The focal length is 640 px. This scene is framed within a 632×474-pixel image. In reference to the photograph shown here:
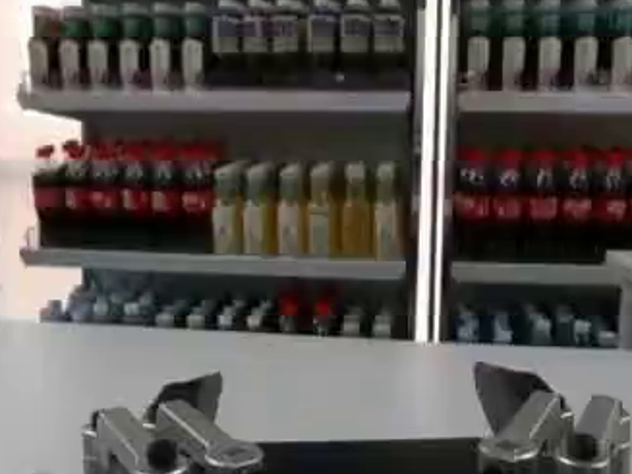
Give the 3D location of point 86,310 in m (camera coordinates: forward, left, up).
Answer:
(1.539, 0.549, -0.176)

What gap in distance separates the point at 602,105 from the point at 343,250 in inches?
24.27

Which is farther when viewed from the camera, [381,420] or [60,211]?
[60,211]

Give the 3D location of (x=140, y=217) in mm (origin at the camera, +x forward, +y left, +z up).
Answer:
(1490, 405, 44)

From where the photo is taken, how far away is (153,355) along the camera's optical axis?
0.603 metres

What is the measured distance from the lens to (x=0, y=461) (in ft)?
1.341

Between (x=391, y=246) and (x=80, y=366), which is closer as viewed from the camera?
(x=80, y=366)

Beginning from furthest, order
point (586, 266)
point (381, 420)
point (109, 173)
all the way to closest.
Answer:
point (109, 173), point (586, 266), point (381, 420)

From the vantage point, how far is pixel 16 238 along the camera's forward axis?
7.254 feet

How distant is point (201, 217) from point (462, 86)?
64.3cm

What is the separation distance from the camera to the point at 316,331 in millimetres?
1435

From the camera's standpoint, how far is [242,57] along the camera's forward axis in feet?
4.720

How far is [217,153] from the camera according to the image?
160.5 centimetres

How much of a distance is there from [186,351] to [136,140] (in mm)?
1127

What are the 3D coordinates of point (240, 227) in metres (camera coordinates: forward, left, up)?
(1.436, 0.167, 0.021)

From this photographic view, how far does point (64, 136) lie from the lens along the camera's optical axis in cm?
211.2

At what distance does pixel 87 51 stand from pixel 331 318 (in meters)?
0.821

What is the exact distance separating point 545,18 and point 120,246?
3.437ft

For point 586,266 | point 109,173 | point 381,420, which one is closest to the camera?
point 381,420

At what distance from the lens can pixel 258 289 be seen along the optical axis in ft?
5.390

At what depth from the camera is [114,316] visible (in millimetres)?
1503

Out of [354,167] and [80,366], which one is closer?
[80,366]

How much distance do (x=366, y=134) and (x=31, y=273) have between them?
1287mm
